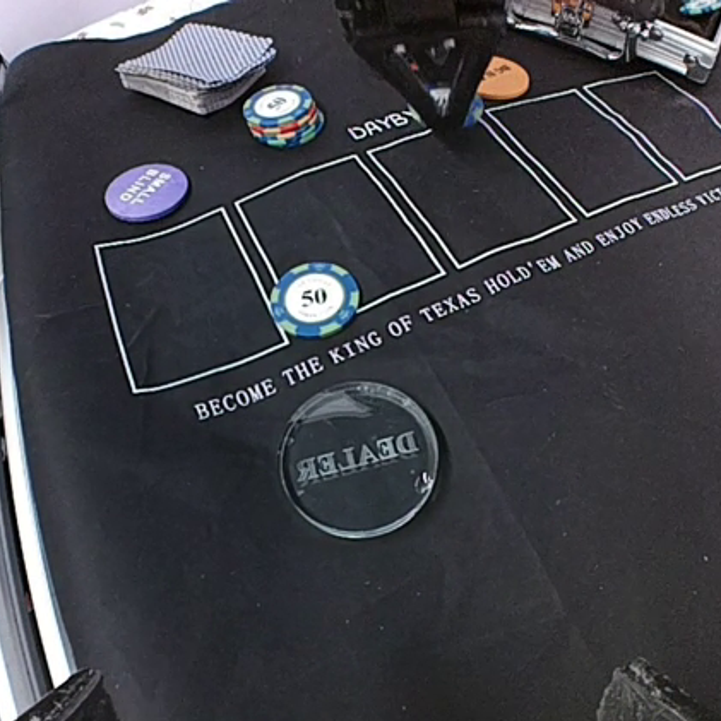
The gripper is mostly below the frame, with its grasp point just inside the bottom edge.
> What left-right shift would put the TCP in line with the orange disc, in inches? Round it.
4 inches to the right.
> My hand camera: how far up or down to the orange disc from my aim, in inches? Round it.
5 inches up.
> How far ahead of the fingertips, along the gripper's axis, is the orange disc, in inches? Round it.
12 inches.
